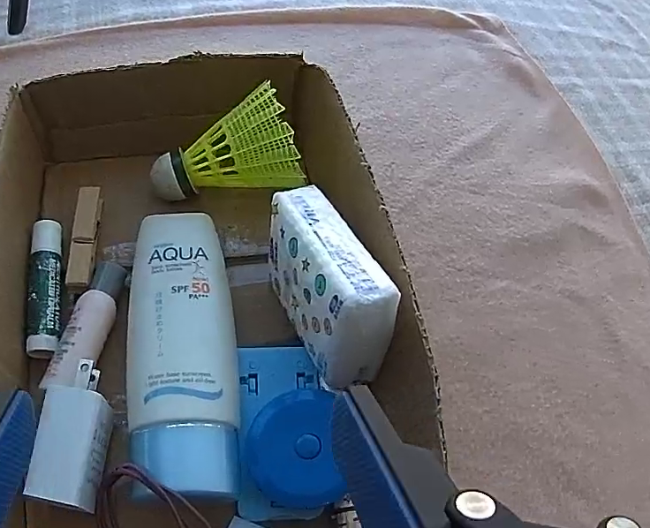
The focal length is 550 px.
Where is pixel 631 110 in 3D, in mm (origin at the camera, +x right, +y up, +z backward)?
(296, 135, -441)

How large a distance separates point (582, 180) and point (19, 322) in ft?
1.21

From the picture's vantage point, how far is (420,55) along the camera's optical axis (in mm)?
410

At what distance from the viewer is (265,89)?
0.27m

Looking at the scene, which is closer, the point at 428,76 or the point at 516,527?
the point at 516,527

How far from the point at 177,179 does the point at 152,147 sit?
5.0cm

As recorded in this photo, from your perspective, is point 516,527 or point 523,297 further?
point 523,297

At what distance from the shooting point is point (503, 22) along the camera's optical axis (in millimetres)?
474

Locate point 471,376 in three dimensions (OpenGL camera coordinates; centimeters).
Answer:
(7.8, -5.7, -27.3)

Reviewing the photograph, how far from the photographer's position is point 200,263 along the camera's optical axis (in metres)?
0.24

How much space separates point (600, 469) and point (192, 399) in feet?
0.73

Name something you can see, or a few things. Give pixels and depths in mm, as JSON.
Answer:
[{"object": "pink fleece cloth", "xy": [531, 258], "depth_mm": 320}, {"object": "dark green lip-balm stick", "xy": [43, 284], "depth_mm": 234}]

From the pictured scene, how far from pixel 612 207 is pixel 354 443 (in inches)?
13.07

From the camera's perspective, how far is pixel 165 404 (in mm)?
200

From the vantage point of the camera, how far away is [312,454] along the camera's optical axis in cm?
20.8

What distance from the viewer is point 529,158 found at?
36.6cm

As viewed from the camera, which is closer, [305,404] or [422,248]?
[305,404]

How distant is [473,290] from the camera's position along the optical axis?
0.987ft
